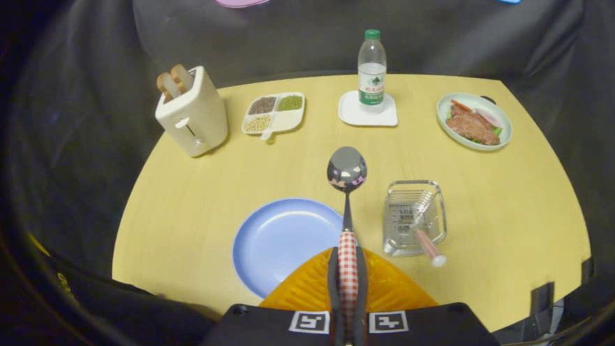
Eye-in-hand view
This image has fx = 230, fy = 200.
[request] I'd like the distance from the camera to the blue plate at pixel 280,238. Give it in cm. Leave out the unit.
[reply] 36.9
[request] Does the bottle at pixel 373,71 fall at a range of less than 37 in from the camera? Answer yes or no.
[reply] Yes
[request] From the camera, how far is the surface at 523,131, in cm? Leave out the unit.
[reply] 37.6
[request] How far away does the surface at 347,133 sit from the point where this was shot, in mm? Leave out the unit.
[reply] 491
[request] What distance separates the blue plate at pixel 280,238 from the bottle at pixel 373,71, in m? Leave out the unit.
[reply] 0.407
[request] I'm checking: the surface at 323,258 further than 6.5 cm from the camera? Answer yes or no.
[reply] Yes
